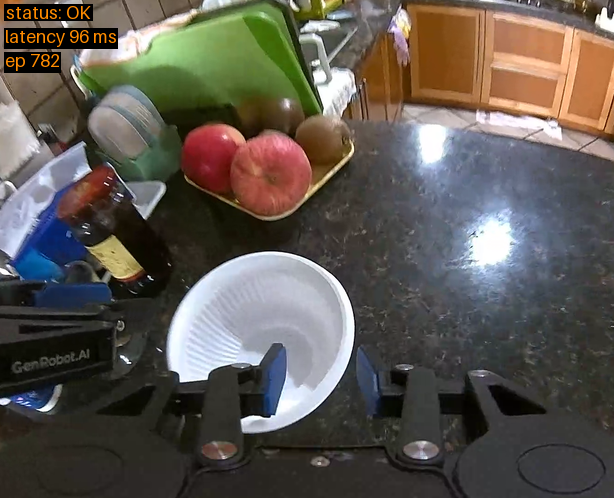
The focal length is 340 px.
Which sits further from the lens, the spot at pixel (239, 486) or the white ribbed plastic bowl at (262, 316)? the white ribbed plastic bowl at (262, 316)
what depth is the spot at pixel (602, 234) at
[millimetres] 244 mm
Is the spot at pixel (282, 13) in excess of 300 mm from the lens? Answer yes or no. yes
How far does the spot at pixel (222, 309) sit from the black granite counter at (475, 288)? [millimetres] 193 mm
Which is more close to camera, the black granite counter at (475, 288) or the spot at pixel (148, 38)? the black granite counter at (475, 288)
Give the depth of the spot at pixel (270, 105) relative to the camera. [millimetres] 383 mm
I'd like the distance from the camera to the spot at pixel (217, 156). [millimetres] 324 mm
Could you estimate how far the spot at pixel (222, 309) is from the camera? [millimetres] 238 mm
